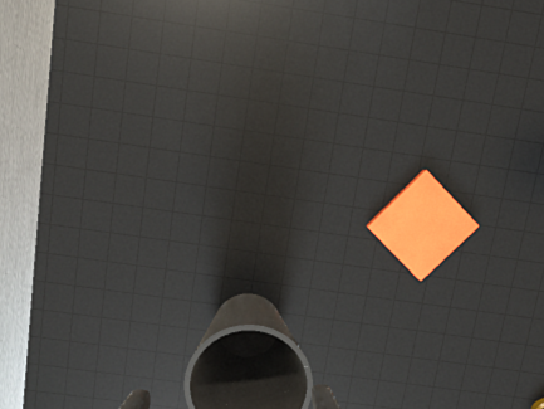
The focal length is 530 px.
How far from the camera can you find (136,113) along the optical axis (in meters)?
0.349

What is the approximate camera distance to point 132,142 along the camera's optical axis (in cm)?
35.1

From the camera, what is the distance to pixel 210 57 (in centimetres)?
34.7

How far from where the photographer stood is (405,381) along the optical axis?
38.0 centimetres

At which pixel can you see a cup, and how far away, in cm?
(248, 375), 34.4 cm

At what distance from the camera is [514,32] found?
356mm

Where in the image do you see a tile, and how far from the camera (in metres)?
(422, 224), 0.362 metres

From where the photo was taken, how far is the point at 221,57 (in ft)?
1.141

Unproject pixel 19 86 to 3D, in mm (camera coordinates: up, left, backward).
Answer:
(243, 522, -1084)

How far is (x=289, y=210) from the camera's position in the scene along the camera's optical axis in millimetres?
361

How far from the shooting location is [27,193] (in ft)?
3.636
